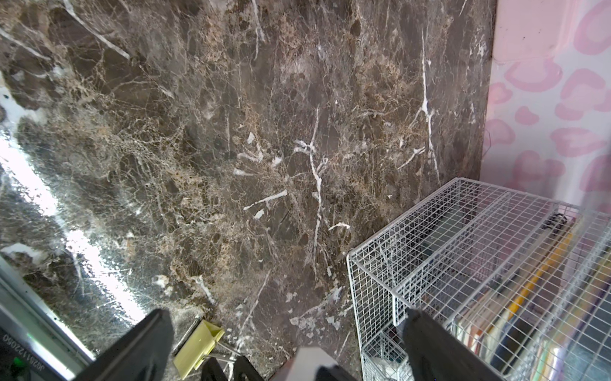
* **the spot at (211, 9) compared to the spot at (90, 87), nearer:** the spot at (90, 87)
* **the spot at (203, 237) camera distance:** 25.0 centimetres
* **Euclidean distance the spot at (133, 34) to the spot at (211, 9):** 6.5 centimetres
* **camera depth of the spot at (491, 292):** 30.0 centimetres
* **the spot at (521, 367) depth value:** 24.4 centimetres
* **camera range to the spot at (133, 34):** 17.5 centimetres
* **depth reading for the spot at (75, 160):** 17.6 centimetres
